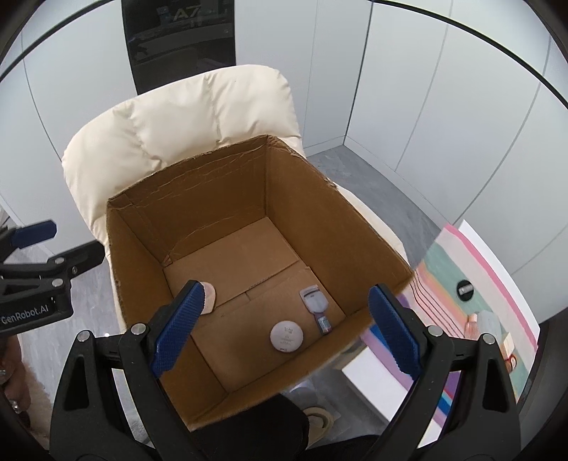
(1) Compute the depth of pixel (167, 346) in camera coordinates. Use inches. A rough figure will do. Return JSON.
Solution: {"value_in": 3}
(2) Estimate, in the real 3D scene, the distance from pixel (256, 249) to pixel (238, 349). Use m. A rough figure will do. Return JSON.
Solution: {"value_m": 0.20}
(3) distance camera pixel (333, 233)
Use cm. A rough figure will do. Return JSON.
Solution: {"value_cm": 30}
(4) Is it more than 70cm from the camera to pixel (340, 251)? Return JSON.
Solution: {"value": false}
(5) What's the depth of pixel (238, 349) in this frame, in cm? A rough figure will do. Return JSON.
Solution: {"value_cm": 33}
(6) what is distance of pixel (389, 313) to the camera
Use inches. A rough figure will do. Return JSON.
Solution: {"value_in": 3}
